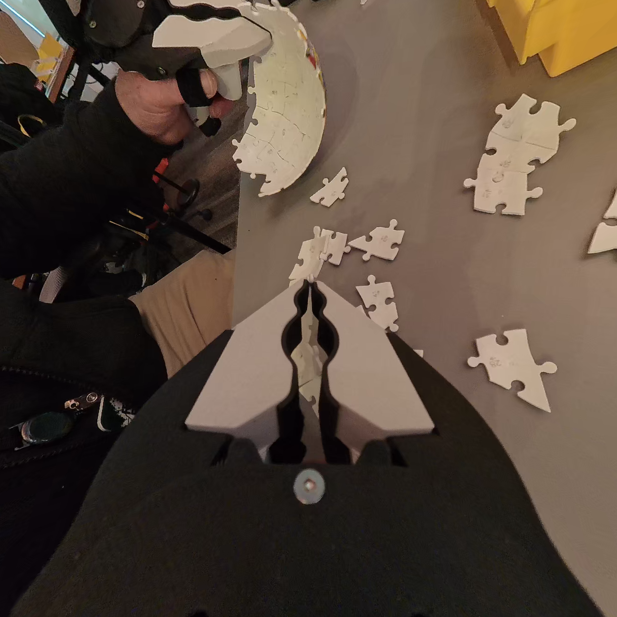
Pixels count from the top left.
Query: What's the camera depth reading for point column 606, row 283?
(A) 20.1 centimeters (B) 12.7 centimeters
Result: B
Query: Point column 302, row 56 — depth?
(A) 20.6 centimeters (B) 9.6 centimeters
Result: A
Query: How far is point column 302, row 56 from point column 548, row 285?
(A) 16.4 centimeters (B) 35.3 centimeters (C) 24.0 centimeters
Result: C
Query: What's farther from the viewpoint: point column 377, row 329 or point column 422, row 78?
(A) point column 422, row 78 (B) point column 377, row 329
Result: A
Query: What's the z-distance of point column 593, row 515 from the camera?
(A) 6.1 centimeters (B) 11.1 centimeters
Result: B
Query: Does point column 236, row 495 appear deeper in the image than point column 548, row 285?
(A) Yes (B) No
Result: B
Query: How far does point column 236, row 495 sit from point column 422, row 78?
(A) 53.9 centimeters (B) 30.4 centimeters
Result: B
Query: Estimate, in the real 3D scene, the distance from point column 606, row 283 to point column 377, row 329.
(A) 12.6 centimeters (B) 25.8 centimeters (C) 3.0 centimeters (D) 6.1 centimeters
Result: A
